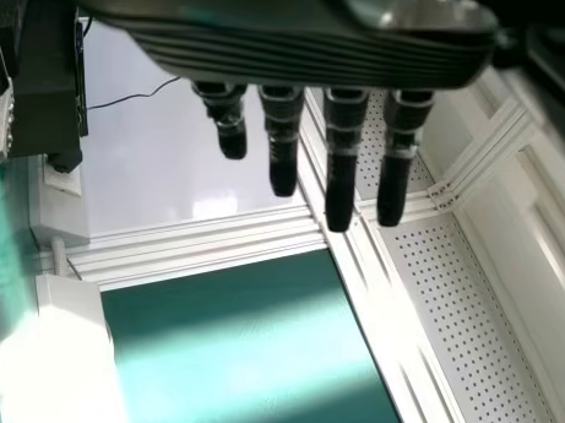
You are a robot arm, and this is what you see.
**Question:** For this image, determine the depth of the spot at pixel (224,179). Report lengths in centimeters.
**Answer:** The camera is 92.4 cm from the spot at pixel (224,179).

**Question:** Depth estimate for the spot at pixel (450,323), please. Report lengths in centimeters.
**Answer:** Its depth is about 86.4 cm.

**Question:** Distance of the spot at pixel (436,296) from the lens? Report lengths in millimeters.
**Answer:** About 886 mm.

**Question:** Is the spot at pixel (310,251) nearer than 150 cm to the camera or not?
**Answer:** yes

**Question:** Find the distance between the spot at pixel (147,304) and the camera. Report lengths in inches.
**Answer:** About 29.8 in.

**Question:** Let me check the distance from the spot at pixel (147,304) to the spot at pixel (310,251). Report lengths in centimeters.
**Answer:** Approximately 30.8 cm.

